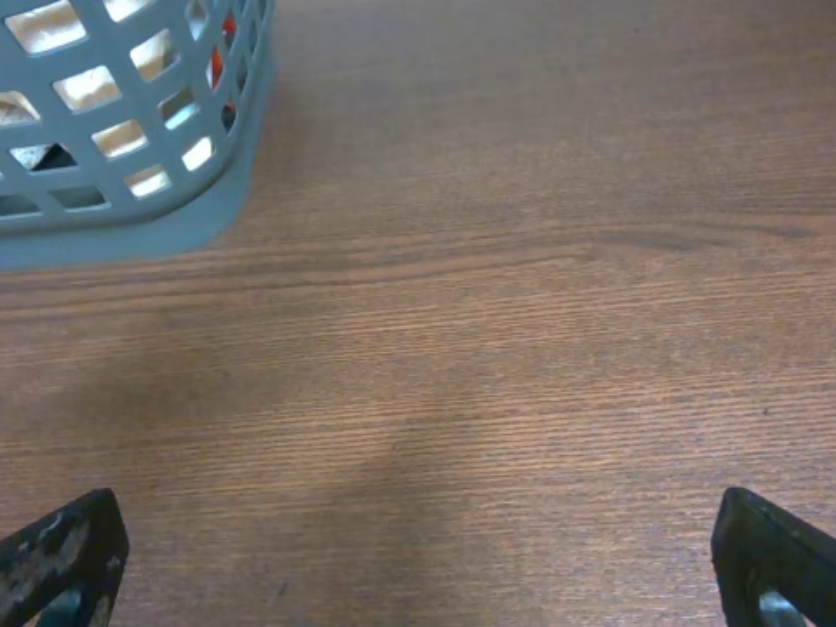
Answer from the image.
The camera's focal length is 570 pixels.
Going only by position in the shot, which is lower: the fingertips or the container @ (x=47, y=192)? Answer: The fingertips.
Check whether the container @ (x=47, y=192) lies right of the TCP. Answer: No.
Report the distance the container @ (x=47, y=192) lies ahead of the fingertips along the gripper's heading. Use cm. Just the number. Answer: 16.6
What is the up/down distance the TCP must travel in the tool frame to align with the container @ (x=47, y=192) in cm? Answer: up 1.8
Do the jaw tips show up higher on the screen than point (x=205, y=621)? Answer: Yes.
